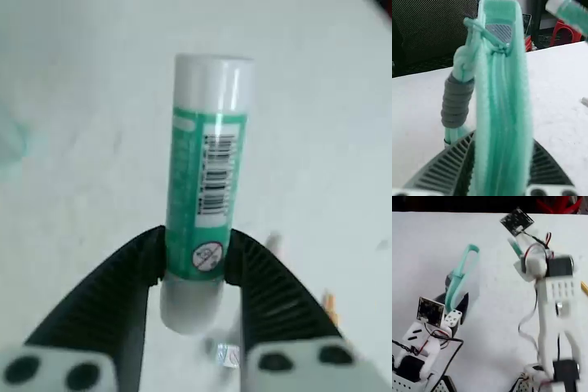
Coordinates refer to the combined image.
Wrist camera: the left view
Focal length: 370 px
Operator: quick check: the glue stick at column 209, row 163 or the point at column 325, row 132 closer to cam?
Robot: The glue stick at column 209, row 163, by the look of it.
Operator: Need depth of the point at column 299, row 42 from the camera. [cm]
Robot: 29.9 cm from the camera.
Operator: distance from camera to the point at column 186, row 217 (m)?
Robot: The camera is 0.118 m from the point at column 186, row 217.
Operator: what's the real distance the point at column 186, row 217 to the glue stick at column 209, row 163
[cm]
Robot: It comes to 2.0 cm.
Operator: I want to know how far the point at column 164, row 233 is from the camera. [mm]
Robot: Estimated at 132 mm.
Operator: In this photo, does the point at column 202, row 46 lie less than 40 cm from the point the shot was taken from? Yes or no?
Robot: Yes.
